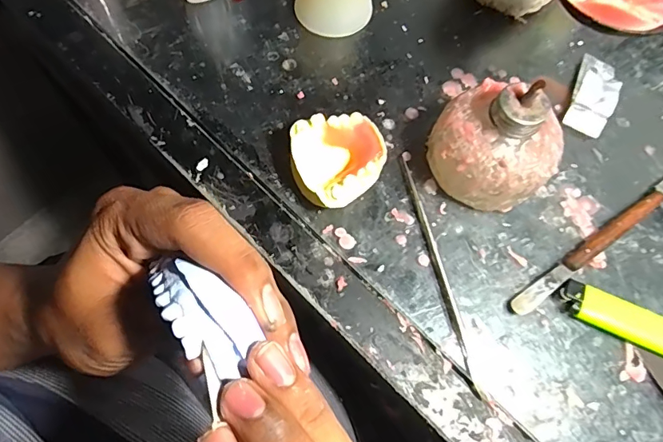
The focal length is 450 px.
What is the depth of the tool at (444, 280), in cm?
28.9
